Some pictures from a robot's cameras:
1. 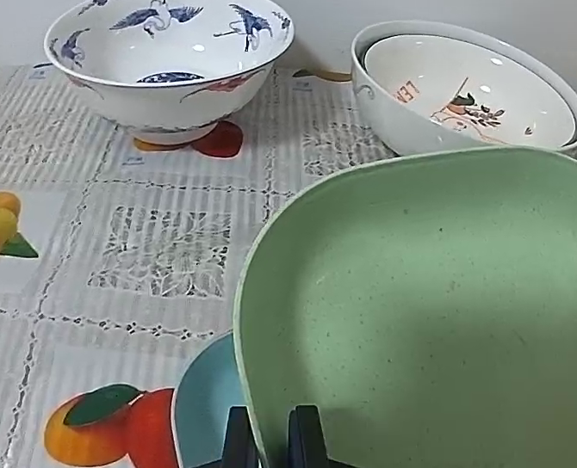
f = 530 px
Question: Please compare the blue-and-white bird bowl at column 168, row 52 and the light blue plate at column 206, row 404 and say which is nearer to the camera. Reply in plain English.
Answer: I'd say the light blue plate.

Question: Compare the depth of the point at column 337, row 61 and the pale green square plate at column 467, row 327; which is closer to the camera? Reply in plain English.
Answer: The pale green square plate at column 467, row 327 is nearer.

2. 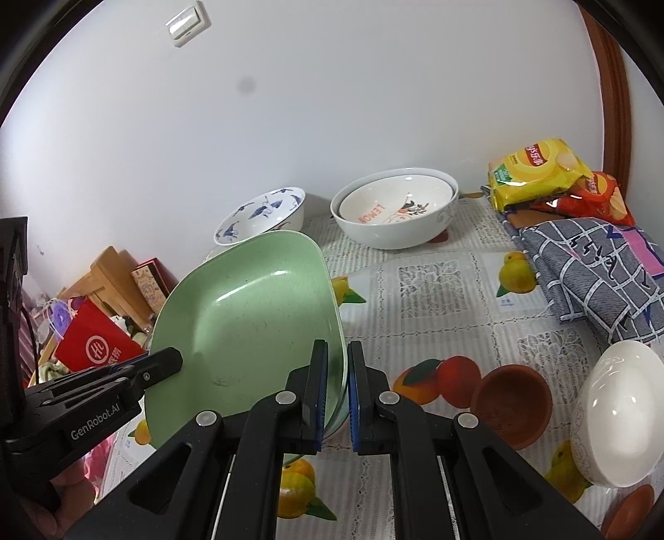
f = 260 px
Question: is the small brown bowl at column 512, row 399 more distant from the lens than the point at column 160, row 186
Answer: no

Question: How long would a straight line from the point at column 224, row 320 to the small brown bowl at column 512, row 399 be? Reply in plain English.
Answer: Somewhere around 23.3 cm.

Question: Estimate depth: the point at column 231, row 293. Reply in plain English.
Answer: Close to 17.6 cm.

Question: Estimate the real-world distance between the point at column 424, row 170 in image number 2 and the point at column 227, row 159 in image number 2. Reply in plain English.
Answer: Looks like 39.0 cm.

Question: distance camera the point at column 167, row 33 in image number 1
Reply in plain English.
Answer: 42.9 cm.

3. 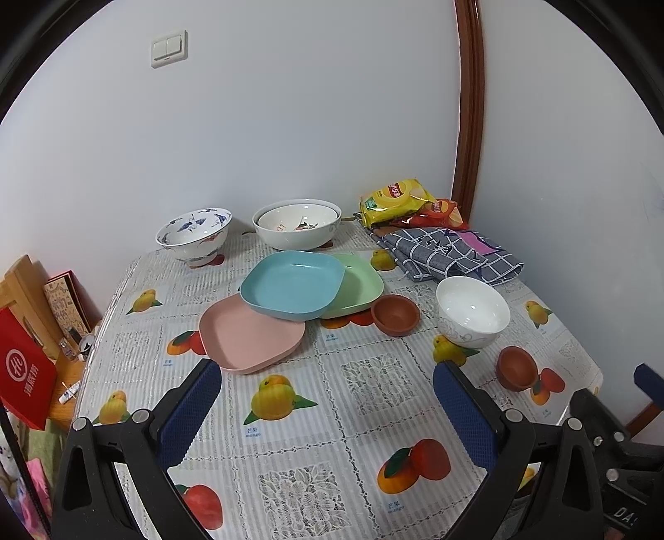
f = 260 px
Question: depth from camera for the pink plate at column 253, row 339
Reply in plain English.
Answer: Close to 34.7 cm.

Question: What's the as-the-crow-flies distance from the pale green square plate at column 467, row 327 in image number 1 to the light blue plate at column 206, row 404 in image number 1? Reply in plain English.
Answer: ~13.0 cm

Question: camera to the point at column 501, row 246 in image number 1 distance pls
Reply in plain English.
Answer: 16.2 cm or so.

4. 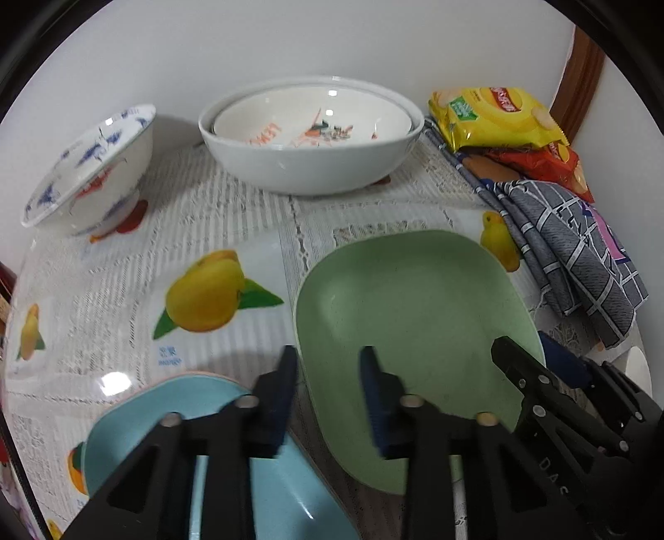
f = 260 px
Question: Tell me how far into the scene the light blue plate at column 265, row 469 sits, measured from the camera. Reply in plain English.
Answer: That's 10.0 cm.

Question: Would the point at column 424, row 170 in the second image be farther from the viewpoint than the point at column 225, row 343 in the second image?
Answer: yes

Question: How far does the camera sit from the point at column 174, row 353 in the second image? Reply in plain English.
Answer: Looks like 14.2 cm.

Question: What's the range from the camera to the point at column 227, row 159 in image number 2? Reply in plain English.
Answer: Around 45.7 cm.

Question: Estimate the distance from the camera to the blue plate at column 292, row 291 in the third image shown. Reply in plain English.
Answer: Somewhere near 38.5 cm.

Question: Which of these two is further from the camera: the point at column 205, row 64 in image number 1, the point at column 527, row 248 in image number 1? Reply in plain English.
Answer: That would be the point at column 205, row 64 in image number 1.

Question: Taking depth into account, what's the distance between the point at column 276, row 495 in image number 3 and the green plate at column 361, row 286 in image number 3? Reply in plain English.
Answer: It comes to 34.2 cm.

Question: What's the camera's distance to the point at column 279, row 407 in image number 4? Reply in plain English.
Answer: I'd say 7.7 cm.

